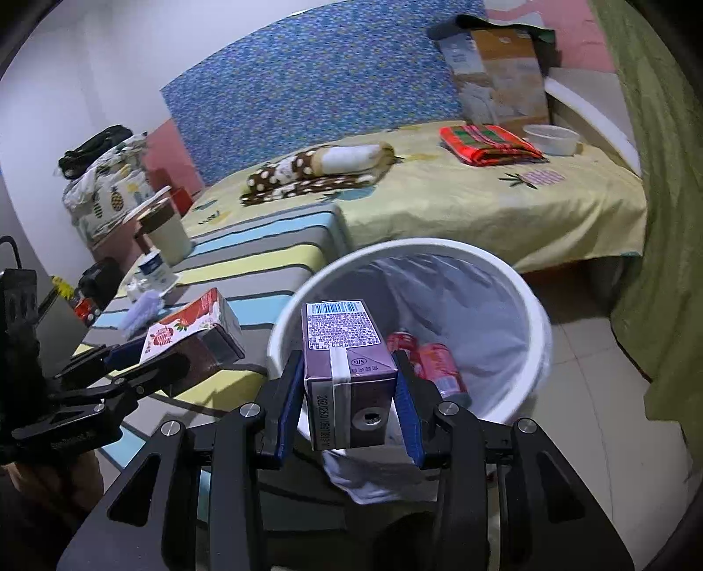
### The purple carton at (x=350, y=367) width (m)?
Maybe 0.036 m.

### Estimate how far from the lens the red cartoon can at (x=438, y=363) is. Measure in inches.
Somewhere near 11.0 in.

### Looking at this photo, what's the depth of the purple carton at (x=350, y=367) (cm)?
That's 10.6 cm.

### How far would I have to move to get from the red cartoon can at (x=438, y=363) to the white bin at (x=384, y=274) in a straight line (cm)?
Somewhere around 12.3 cm.

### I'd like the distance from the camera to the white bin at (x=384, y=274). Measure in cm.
It's 32.5 cm away.

